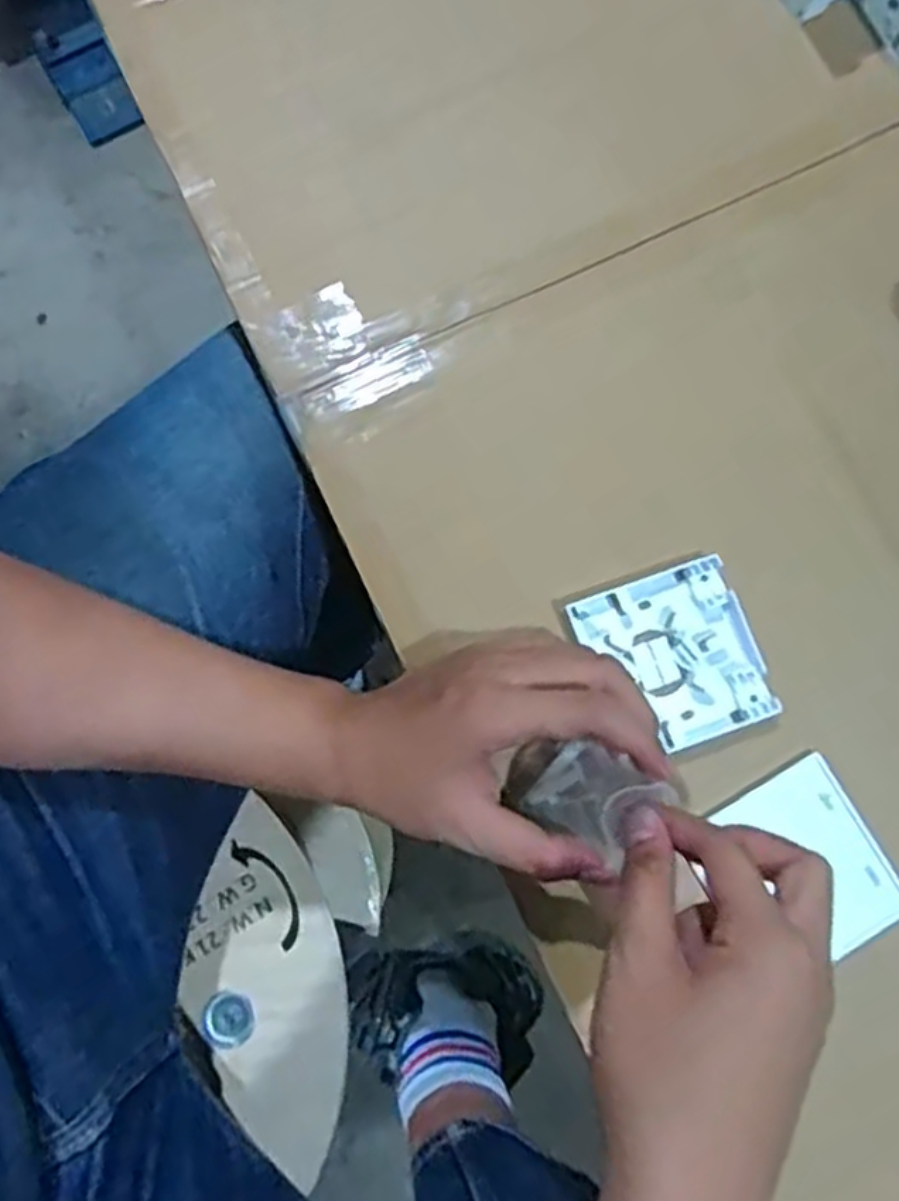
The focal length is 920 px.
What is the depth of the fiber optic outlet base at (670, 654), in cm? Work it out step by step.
Edges: (639, 577), (703, 748)
True span ≈ 9.4 cm
Apparent span = √((703 - 639)² + (748 - 577)²) = 183 px
Depth = focal length · true span / apparent span = 920 · 9.4 / 183 = 47.3 cm
